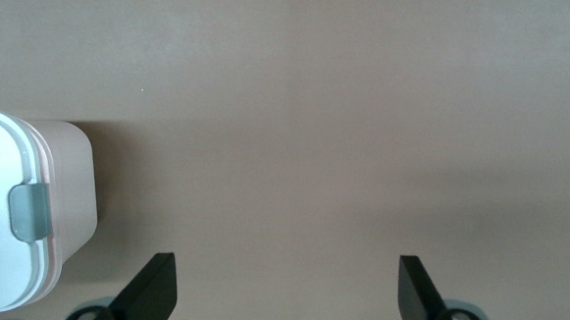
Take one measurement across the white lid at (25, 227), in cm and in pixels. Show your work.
True span ≈ 20.6 cm
Opposite edges: (25, 129), (25, 302)
Apparent span = 302 − 129 = 173 px
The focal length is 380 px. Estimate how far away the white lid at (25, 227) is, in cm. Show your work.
Depth = focal length × true span ÷ apparent span = 380 × 20.6 ÷ 173 = 45.2 cm
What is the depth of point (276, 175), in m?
0.58
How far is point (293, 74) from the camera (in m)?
0.57
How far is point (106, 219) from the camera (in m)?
0.59
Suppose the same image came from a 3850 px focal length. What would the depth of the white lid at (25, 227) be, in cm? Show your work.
Depth = focal length × true span ÷ apparent span = 3850 × 20.6 ÷ 173 = 458.4 cm
